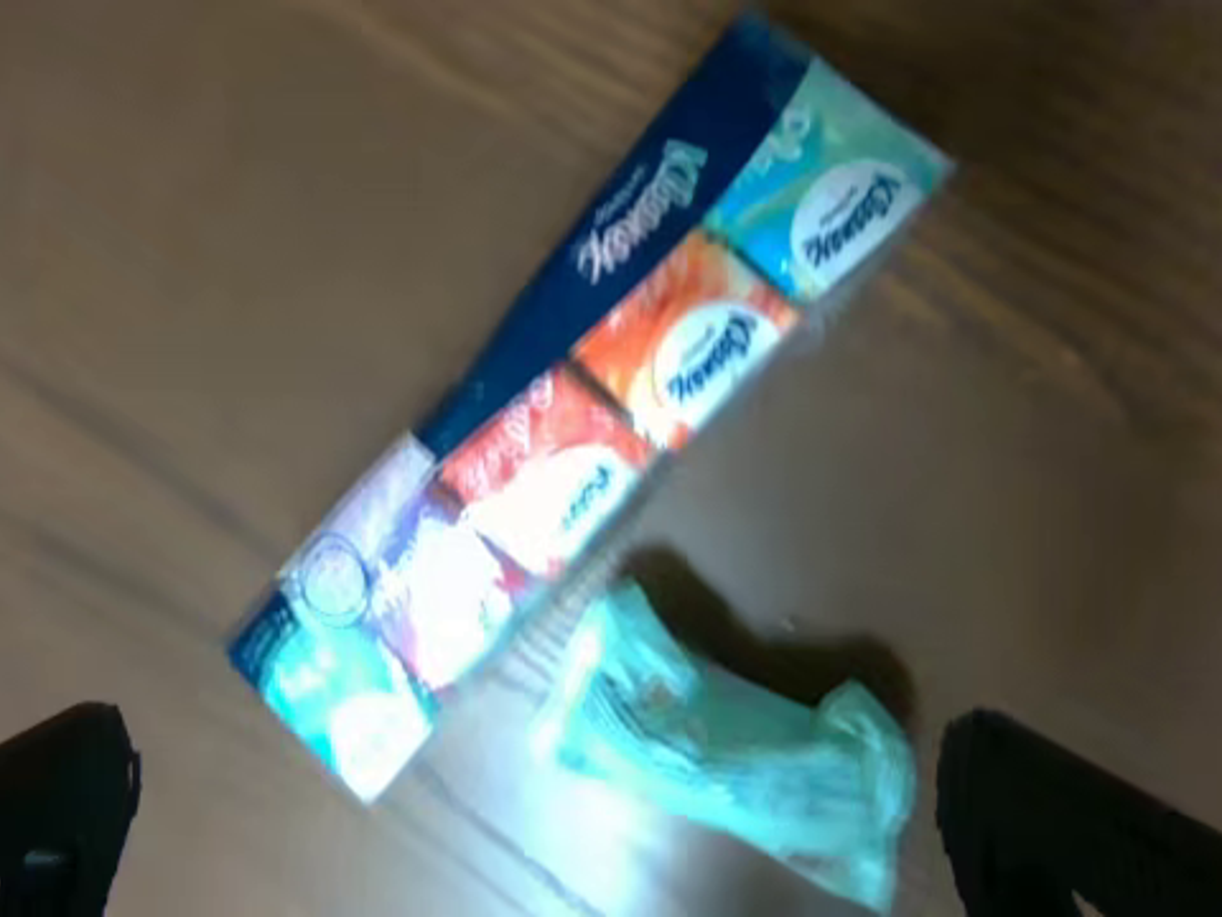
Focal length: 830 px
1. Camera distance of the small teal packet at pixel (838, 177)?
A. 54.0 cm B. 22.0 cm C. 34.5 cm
B. 22.0 cm
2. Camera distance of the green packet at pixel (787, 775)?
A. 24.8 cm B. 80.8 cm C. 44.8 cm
A. 24.8 cm
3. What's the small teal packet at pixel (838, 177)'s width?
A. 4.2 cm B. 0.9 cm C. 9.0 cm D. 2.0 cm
A. 4.2 cm
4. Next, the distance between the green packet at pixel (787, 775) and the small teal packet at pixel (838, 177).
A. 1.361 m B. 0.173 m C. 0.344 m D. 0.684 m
B. 0.173 m
